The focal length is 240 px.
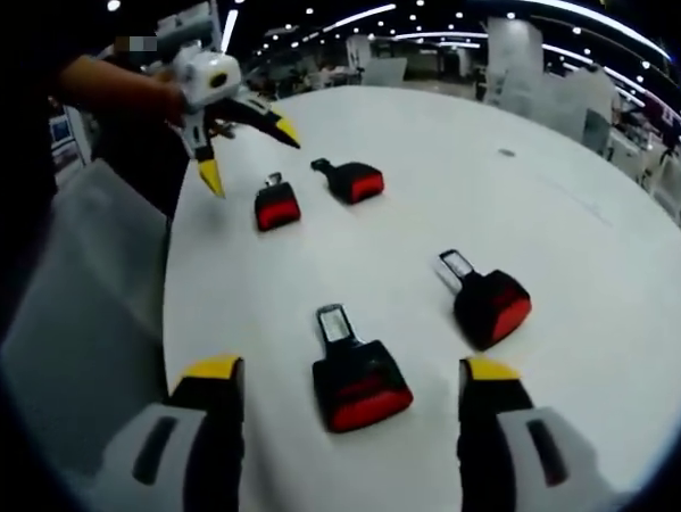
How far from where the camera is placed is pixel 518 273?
0.181 metres

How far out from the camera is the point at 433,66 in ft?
13.154

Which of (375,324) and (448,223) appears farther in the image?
(448,223)

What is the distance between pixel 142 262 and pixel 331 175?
0.283 meters

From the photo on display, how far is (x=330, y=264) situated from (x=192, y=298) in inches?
5.74

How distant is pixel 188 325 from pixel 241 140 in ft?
2.109

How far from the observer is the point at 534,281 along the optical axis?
171 mm

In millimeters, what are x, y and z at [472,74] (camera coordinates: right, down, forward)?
(2824, -3877, 3435)

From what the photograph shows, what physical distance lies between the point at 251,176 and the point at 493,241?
39.2 centimetres

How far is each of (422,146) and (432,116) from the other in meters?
0.272

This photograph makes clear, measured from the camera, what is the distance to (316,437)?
0.116m

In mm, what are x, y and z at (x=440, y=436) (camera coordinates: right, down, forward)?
(61, 109, 105)

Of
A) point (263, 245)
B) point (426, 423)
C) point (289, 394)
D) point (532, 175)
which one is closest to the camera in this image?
point (426, 423)

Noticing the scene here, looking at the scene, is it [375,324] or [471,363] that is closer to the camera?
[471,363]

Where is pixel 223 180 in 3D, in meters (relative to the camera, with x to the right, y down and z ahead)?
(-0.230, -0.149, 0.416)

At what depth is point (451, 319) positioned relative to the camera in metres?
0.163

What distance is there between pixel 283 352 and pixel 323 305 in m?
0.049

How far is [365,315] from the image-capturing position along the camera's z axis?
177mm

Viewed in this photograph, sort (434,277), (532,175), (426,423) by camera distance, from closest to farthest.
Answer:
(426,423), (434,277), (532,175)

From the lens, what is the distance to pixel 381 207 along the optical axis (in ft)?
0.895

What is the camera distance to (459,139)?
423mm

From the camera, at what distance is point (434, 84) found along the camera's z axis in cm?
410.4

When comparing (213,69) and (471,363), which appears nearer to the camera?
(471,363)
